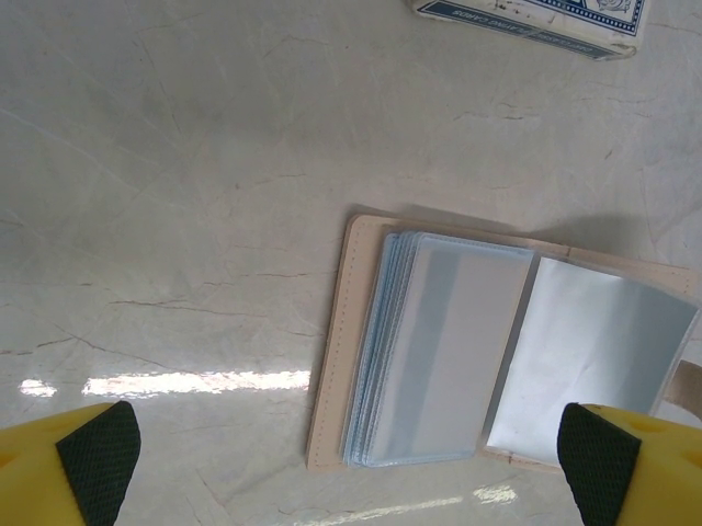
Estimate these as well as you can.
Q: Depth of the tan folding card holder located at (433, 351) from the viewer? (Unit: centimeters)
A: Somewhere near 17.0cm.
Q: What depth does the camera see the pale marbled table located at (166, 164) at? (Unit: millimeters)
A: Maybe 128mm.
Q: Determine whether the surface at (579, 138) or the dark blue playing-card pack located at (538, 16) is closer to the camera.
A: The nearer one is the dark blue playing-card pack located at (538, 16).
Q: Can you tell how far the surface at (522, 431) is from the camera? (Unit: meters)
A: I'd say 0.196m.
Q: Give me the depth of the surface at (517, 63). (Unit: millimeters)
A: I'd estimate 161mm.
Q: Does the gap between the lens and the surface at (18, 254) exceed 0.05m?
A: Yep.
